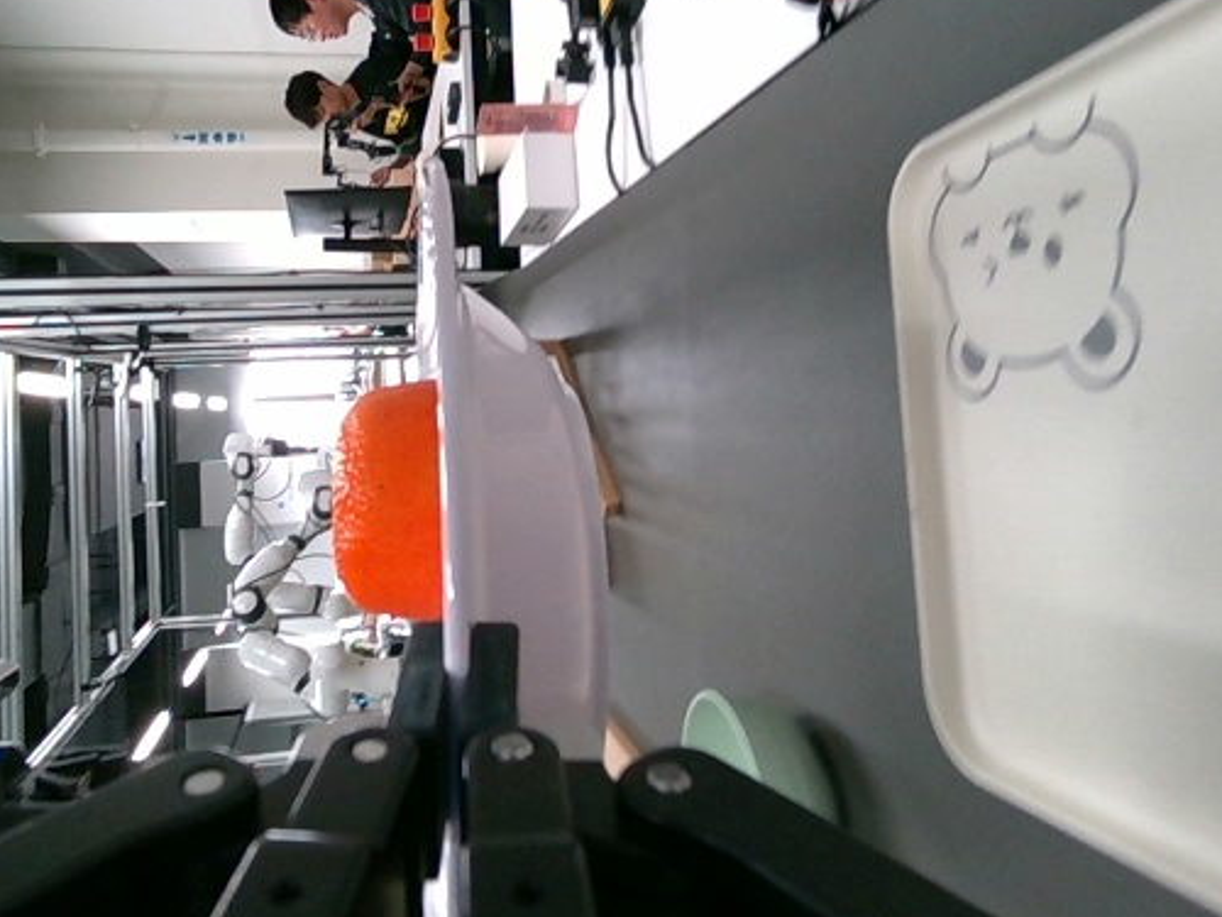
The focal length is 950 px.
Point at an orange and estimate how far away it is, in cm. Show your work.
Pixel: (384, 500)
Opposite edges: (387, 387), (387, 612)
Span in the image = 612 - 387 = 225 px
Physical span ≈ 5.4 cm
Depth = focal length * physical span / span in the image = 950 * 5.4 / 225 = 22.8 cm
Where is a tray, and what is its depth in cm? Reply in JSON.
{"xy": [1137, 500], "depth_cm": 31.2}
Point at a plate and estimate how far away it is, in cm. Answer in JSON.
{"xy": [514, 478], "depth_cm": 18.1}
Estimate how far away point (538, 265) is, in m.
1.297
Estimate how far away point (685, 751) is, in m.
0.113
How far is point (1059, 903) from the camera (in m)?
0.354
